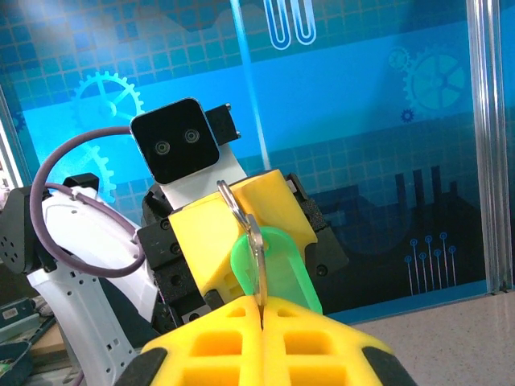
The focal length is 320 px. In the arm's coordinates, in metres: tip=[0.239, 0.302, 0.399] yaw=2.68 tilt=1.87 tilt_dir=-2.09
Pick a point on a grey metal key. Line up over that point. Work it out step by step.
Grey metal key: at (256, 245)
Going straight down, the gripper lands at: (263, 313)
Offset right in the picture ≈ 0.001 m
Offset up in the picture ≈ 0.000 m
Picture right, in the arm's axes = (cos(yaw), sin(yaw)) = (cos(2.68), sin(2.68)) = (-0.895, 0.445)
Picture up, in the arm's axes = (-sin(yaw), cos(yaw)) = (-0.445, -0.895)
Move = offset right · picture right + offset up · picture up = 0.001 · (-0.895, 0.445) + 0.000 · (-0.445, -0.895) = (-0.001, 0.000) m
New position = tip + move = (0.239, 0.302) + (-0.001, 0.000) = (0.238, 0.302) m
Distance to move = √((-0.001)² + 0.000²) = 0.001 m
Lined up already (within 0.02 m)? 0.001 < 0.02, so yes
